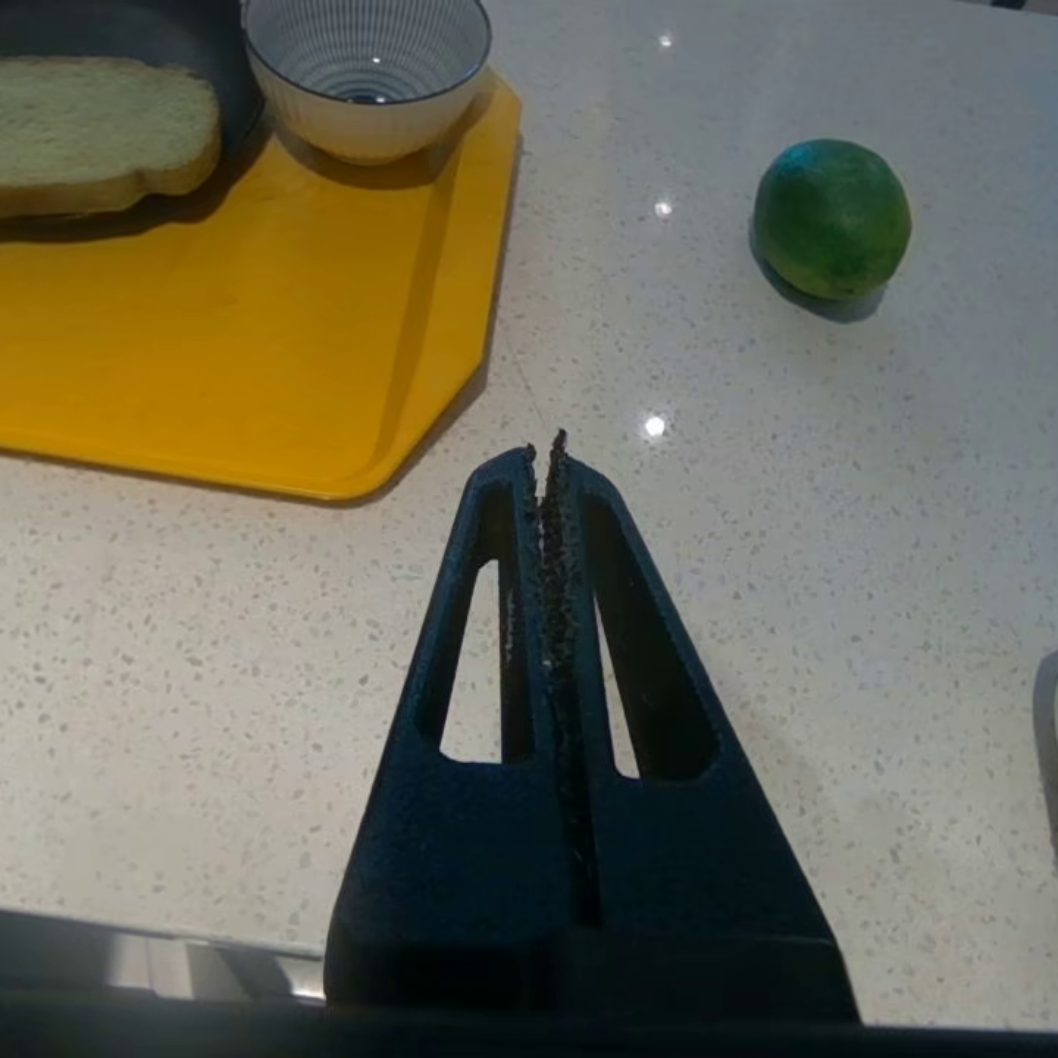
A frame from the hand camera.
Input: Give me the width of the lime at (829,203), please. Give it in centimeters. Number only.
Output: 6.8
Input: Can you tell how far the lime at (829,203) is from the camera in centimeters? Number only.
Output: 42.1
